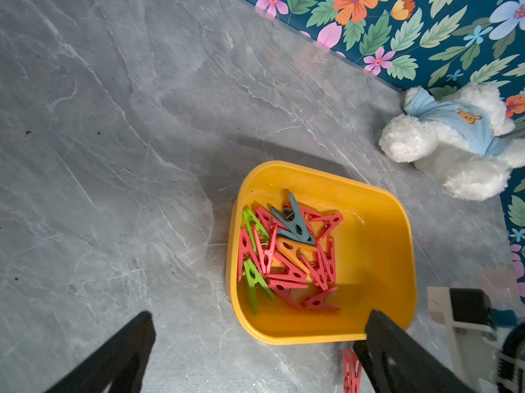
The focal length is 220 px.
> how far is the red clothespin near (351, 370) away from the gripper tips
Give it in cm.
25.6 centimeters
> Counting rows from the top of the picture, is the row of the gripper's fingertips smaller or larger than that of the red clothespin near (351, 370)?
smaller
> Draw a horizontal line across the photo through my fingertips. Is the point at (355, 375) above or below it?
below
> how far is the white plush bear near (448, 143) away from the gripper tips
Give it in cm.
44.8 centimeters
